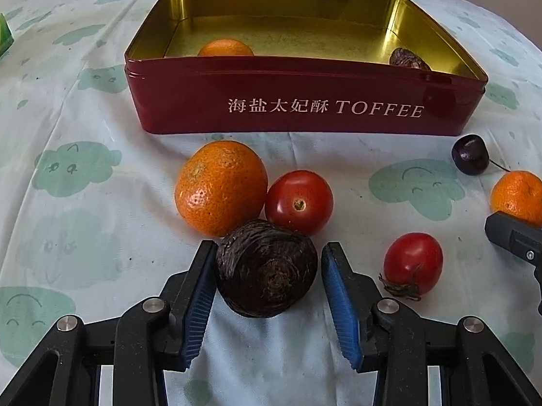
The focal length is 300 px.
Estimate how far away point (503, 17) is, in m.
0.60
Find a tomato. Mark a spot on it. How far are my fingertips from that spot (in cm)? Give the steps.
Where the fingertips would meet: pixel (269, 248), depth ~ 13.1 cm
Tomato: pixel (298, 203), depth ~ 11.9 cm
Forward = object depth - fingertip depth = 11.9 - 13.1 = -1.2 cm
Right of the fingertips ~ 1.2 cm
Down from the fingertips ~ -2.2 cm
Total distance = sqrt(forward**2 + right**2 + down**2) = sqrt((-1.2)**2 + 1.2**2 + (-2.2)**2) = 2.8 cm
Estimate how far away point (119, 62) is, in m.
0.23
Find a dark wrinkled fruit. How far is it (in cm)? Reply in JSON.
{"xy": [266, 264], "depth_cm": 10.1}
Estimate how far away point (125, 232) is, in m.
0.13
